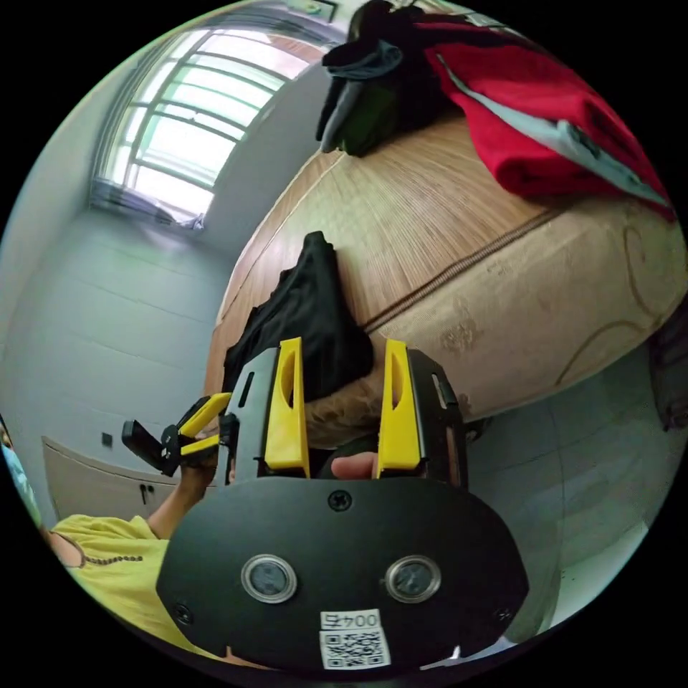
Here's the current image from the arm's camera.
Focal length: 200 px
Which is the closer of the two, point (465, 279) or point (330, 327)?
point (465, 279)
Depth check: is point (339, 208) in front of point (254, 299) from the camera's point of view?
yes
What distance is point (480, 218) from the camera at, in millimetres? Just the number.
150
